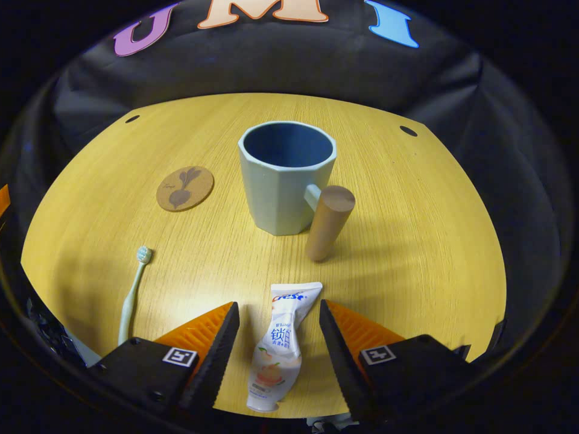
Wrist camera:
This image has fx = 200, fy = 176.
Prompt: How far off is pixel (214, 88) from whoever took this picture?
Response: Roughly 46.6 centimeters

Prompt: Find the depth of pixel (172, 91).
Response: Roughly 44.7 centimeters

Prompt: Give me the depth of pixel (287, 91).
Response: Roughly 48.8 centimeters

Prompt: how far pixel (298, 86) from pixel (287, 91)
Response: Roughly 4.0 centimeters

